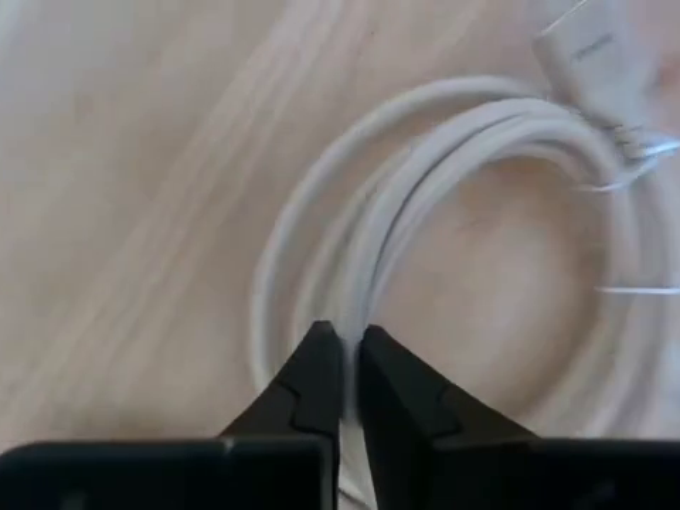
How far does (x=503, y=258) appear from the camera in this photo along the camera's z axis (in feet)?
0.544

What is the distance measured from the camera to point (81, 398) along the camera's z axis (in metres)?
0.125

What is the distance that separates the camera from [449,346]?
6.46 inches

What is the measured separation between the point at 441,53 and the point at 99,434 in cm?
15.5

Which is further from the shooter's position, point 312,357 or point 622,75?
point 622,75

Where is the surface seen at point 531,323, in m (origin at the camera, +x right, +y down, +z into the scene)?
(0.070, 0.025, 0.174)

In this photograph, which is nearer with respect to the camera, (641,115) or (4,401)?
(4,401)

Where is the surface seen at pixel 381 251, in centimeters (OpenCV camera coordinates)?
(1.1, -0.1, 12.3)

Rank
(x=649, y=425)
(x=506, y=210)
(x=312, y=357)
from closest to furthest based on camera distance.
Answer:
(x=312, y=357), (x=506, y=210), (x=649, y=425)

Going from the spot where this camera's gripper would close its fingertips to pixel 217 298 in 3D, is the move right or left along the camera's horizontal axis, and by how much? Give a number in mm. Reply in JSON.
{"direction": "left", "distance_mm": 37}

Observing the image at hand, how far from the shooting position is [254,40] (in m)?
0.126

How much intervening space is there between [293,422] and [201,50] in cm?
10.4

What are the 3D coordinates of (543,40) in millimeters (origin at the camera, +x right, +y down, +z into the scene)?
(67, -71, 157)

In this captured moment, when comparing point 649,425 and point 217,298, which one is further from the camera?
point 649,425

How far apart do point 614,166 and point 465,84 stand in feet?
0.200

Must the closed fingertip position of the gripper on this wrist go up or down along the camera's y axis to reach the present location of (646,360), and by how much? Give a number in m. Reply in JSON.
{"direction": "down", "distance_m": 0.022}

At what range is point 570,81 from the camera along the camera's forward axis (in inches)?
6.39

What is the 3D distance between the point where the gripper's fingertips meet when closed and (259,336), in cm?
3.5

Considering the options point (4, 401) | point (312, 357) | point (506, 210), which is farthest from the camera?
point (506, 210)

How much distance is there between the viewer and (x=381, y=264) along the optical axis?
124 millimetres

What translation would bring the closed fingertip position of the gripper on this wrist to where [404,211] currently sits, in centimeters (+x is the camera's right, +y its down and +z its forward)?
(1.6, -3.2, 1.6)

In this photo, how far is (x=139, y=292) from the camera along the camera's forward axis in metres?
0.126

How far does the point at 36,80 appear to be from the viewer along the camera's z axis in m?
0.110

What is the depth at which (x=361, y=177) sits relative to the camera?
14.2cm

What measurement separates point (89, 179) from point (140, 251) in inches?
0.92

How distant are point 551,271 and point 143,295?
14.1 cm

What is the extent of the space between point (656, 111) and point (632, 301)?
7.1cm
